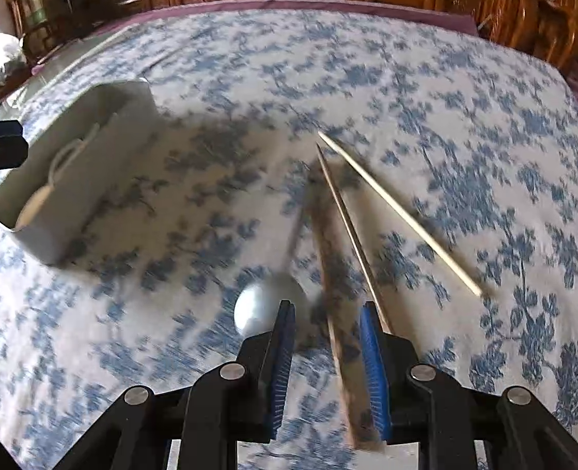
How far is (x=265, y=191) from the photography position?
0.817 ft

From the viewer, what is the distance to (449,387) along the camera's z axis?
0.213 ft

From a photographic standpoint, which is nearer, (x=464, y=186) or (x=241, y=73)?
(x=464, y=186)

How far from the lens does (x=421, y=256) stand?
202 millimetres

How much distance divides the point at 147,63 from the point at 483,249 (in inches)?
21.85

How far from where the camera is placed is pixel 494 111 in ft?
0.98

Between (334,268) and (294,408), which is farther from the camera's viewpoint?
(334,268)

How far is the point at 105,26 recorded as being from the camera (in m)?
1.24

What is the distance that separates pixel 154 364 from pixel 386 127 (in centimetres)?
27.9

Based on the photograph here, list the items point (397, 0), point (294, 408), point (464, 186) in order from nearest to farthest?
point (294, 408)
point (464, 186)
point (397, 0)

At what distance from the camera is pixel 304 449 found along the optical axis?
0.469ft

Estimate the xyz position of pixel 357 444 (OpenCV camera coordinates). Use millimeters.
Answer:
(33, 112, 141)

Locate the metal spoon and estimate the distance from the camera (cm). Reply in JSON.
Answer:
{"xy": [267, 299], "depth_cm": 18.1}

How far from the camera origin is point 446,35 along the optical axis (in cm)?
44.5

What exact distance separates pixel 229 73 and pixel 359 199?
0.28 m

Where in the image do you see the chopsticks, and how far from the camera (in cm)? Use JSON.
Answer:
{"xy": [397, 209], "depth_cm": 22.4}

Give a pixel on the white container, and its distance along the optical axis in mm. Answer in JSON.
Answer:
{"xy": [87, 164], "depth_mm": 236}

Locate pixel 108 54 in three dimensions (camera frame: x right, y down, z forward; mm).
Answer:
(-419, -396, 546)

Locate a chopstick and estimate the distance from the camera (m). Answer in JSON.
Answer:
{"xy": [325, 286], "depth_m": 0.198}

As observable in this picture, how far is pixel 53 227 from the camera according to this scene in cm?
21.5

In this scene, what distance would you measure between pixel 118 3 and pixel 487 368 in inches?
83.34
